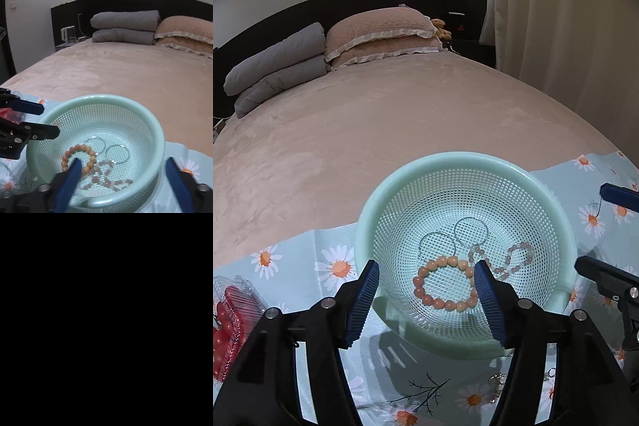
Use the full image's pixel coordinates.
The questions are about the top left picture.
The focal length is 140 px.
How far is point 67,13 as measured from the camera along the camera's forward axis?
1.720 metres

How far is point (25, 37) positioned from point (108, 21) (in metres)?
1.269

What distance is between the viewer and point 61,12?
5.743 feet

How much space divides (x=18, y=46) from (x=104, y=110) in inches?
77.27

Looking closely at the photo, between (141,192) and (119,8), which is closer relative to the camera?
(141,192)

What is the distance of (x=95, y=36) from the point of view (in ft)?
4.186

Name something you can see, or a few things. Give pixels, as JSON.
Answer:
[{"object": "pink bead bracelet", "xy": [106, 177]}]

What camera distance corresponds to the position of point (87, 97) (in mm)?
280

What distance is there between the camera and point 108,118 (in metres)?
0.293

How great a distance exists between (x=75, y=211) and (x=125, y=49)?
97.2 centimetres

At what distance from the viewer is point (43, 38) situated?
1888mm

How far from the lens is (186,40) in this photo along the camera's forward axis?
986 mm

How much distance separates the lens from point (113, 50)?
0.895 meters

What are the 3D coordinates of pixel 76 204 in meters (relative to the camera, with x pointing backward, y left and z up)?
(-0.118, 0.034, -0.100)

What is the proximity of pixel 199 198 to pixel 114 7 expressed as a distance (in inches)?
73.66

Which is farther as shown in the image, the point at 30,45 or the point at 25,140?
the point at 30,45

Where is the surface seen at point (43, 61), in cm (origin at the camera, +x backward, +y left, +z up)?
(-89.2, 44.8, 32.7)

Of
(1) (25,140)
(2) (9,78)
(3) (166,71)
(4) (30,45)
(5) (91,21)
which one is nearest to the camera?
(1) (25,140)
